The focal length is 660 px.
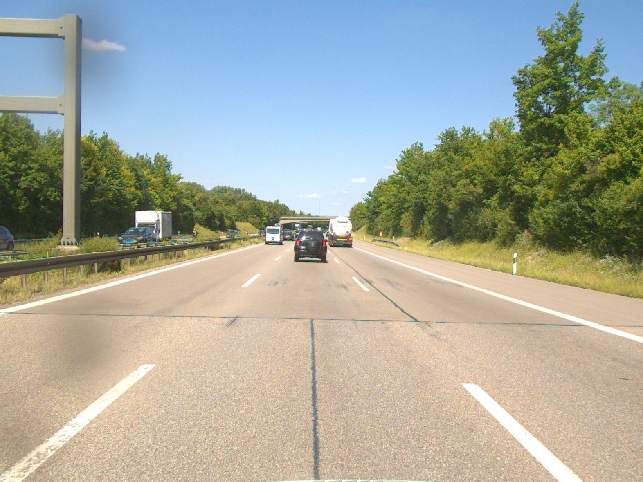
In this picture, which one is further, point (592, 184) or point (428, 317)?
point (592, 184)

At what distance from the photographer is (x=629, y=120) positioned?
31.7 m

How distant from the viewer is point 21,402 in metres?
5.77

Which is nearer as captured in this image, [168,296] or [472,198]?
[168,296]

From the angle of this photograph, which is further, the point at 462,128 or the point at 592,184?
the point at 462,128

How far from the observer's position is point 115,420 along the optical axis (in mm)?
5165

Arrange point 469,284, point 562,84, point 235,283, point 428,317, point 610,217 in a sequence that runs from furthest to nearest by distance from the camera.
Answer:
point 562,84 → point 610,217 → point 469,284 → point 235,283 → point 428,317

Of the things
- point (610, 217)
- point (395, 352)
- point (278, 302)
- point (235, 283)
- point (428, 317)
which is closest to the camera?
point (395, 352)

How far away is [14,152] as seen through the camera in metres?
65.6

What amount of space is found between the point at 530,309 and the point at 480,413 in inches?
345

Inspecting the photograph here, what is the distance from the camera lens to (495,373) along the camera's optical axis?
24.1ft

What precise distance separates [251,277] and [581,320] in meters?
11.7

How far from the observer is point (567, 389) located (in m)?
6.64

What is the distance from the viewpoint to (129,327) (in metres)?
10.2

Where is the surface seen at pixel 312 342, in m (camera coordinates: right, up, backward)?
(-0.12, -1.33, -9.10)

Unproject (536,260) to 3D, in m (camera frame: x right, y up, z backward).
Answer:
(10.71, -0.93, -32.85)

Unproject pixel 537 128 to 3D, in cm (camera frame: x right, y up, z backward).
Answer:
(1579, 787, -4813)

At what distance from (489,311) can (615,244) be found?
1980 cm

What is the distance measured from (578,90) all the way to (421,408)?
132 feet

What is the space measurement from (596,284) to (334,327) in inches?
628

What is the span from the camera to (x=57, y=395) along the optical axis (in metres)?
5.94

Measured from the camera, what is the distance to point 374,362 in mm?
7712

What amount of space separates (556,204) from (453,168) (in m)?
28.6
